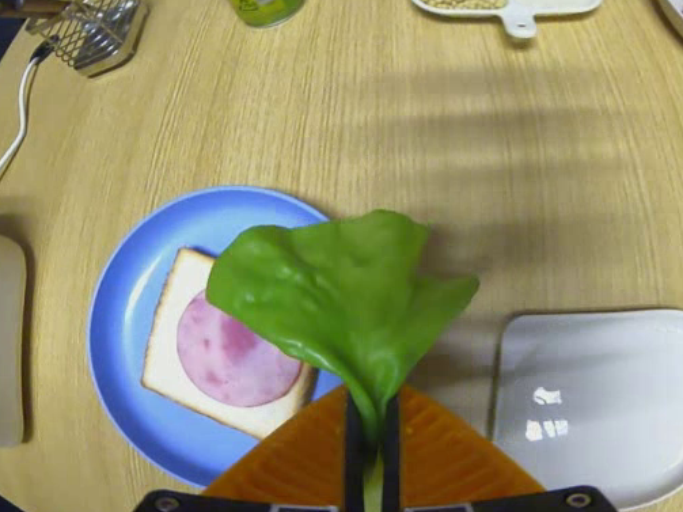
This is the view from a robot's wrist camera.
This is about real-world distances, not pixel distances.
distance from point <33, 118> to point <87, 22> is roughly 16.8 centimeters
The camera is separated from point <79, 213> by 33.5 centimeters.
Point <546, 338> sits 21.6 centimeters from the camera.
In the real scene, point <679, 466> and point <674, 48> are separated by 33.5 centimeters, point to point.
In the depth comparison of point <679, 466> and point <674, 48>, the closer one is point <679, 466>.
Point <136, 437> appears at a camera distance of 24.5 centimeters.
